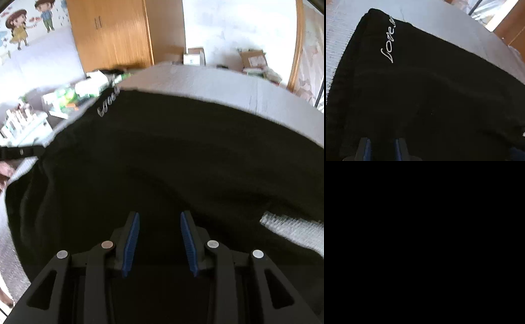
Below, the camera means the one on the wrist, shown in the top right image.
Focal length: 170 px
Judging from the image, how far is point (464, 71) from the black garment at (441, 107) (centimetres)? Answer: 10.8 centimetres
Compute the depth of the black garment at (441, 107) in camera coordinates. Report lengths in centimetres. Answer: Looks like 19.8 centimetres.
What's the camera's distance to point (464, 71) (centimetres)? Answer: 28.3 centimetres, roughly.
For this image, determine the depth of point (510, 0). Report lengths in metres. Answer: Maybe 1.732 metres.
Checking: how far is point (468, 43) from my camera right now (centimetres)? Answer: 41.5 centimetres.
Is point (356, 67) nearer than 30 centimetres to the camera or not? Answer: yes
